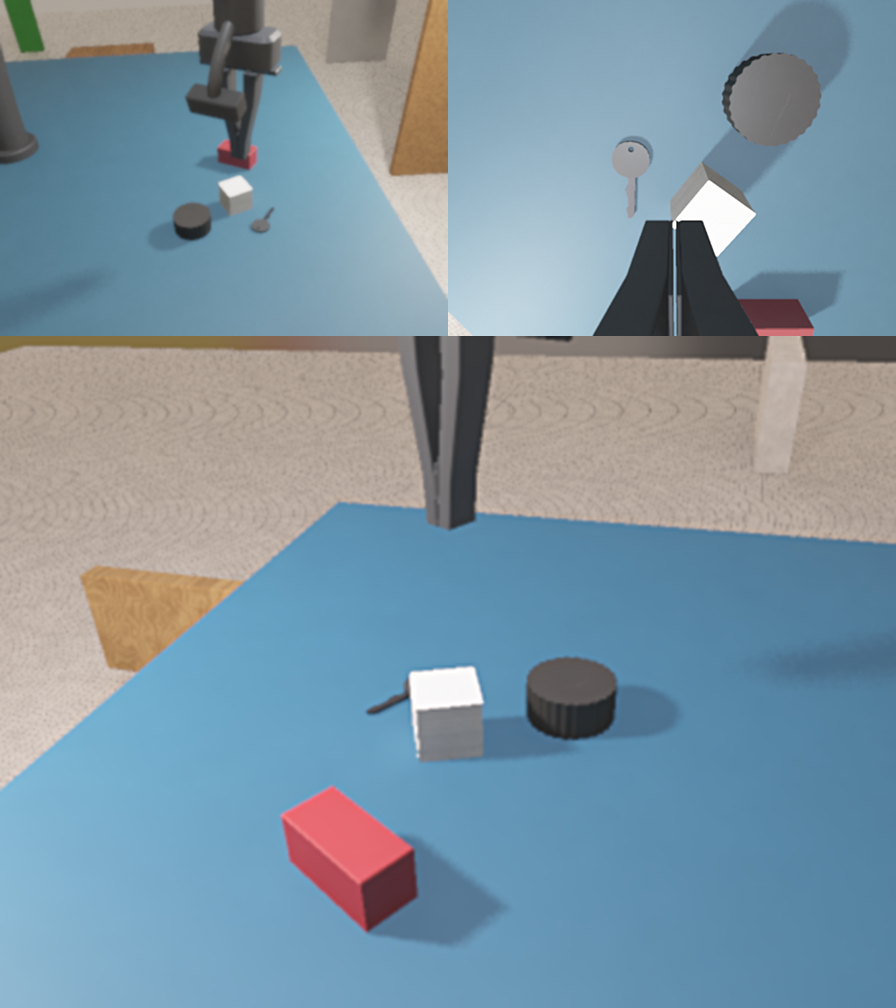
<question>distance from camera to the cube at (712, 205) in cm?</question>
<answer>about 18.6 cm</answer>
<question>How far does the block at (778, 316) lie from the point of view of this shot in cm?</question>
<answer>about 23.6 cm</answer>
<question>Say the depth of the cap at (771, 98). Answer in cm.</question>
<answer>about 17.8 cm</answer>
